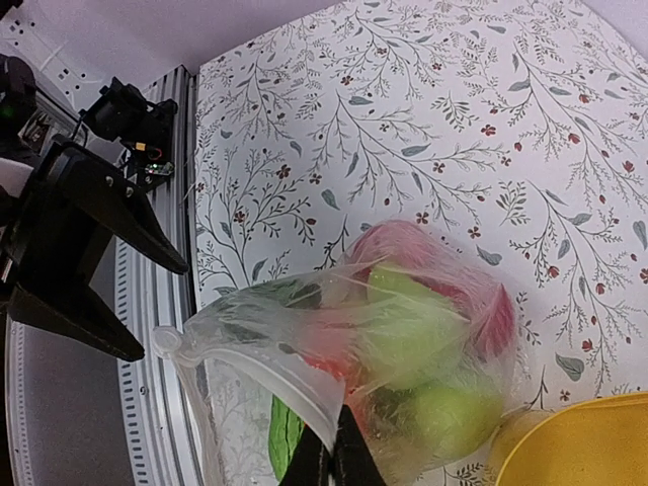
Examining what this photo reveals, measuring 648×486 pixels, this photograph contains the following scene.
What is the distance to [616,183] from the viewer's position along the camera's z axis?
278 mm

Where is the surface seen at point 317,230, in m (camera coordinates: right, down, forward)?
(-0.009, -0.011, 0.371)

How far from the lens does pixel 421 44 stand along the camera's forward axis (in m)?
0.434

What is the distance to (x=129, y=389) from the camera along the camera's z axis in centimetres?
37.0

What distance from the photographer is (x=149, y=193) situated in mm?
493

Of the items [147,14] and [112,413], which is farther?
[147,14]

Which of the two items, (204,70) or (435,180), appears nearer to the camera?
(435,180)

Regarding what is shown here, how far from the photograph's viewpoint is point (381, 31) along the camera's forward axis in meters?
0.470

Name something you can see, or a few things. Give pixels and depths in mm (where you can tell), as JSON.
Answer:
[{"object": "yellow tub", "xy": [592, 446], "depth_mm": 202}, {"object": "food", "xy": [425, 344]}, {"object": "bag", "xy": [243, 329]}]

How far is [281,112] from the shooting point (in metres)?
0.459

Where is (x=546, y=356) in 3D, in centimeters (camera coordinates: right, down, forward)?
(19.5, 10.3, 25.1)

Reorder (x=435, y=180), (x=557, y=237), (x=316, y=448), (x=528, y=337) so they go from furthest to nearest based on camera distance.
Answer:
(x=435, y=180)
(x=557, y=237)
(x=528, y=337)
(x=316, y=448)

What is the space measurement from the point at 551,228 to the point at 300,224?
0.266 m

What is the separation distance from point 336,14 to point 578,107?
0.429 m

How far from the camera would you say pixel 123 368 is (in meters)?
0.386

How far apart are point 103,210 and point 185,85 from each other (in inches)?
22.43

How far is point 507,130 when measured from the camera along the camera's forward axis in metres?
0.342

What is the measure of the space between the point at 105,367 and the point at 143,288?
13.2cm
